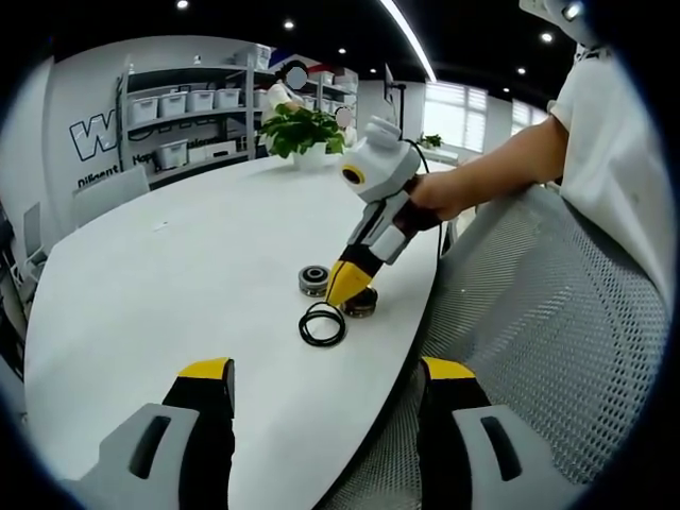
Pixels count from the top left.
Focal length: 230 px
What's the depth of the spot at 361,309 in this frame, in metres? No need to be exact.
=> ~0.24 metres
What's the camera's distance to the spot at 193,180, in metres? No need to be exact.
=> ~0.88 metres
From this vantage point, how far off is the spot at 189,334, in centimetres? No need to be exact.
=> ~20 centimetres
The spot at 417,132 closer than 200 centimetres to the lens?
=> no
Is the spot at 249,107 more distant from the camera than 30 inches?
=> yes
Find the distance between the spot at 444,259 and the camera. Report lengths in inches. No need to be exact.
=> ~14 inches
